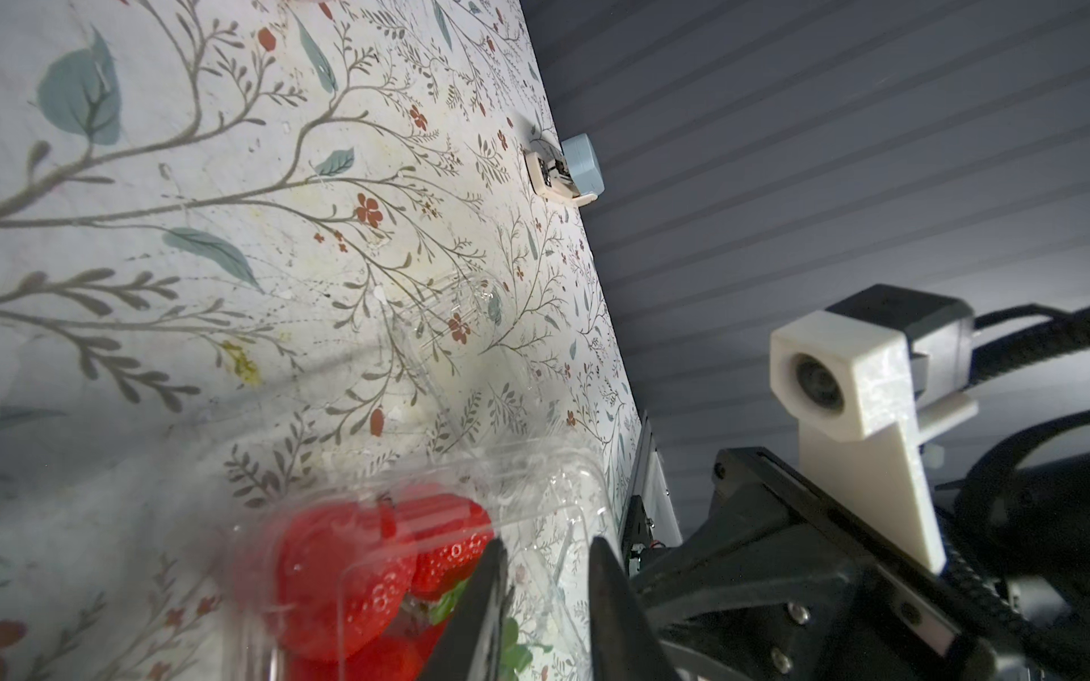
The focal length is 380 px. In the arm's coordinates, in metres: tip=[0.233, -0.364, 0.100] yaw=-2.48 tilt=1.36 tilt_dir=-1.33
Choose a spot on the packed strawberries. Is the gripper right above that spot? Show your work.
Packed strawberries: pixel (376, 567)
Where the gripper would land: (409, 570)
Offset right in the picture: about -0.011 m
Offset up in the picture: about -0.001 m
Picture right, in the arm's axes = (cos(yaw), sin(yaw)) = (cos(-2.48), sin(-2.48)) = (-0.789, -0.614)
Picture up, in the arm's axes = (-sin(yaw), cos(yaw)) = (0.614, -0.789)
Move = offset right * picture right + offset up * picture up = -0.011 * (-0.789, -0.614) + (-0.001) * (0.614, -0.789) = (0.008, 0.008) m
Target = tip + move = (0.233, -0.364) + (0.008, 0.008) = (0.241, -0.356) m
Length of the move = sqrt(0.008^2 + 0.008^2) = 0.011 m
Lined up (within 0.02 m)? 0.011 < 0.02, so yes
